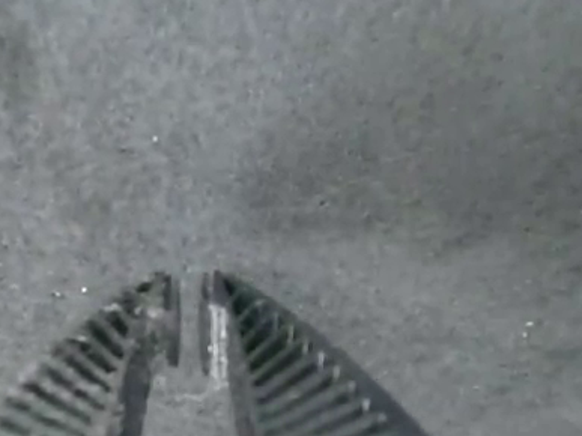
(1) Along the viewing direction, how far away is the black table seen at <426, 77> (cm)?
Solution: The camera is 12.1 centimetres from the black table seen at <426, 77>.
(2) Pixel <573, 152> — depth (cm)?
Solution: I'd say 12.9 centimetres.
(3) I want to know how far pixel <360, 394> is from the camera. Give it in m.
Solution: It's 0.097 metres away.
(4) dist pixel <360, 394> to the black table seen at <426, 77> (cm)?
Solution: Just about 5.7 centimetres.
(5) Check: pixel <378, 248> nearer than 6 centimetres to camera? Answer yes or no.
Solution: No.
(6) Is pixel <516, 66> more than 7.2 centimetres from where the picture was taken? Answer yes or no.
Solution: Yes.
